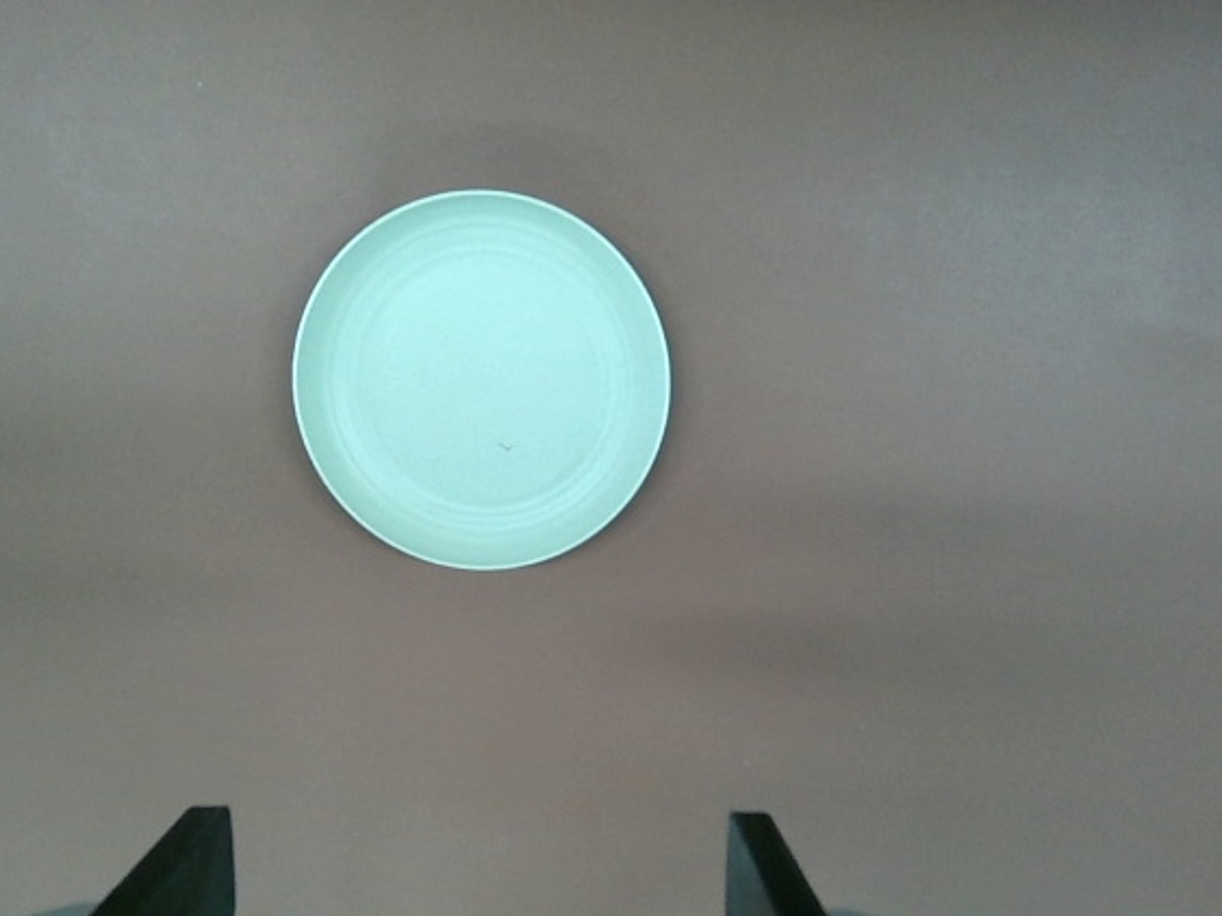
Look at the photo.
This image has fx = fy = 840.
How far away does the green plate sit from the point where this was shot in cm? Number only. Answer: 52.2
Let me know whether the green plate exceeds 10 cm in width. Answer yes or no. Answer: yes
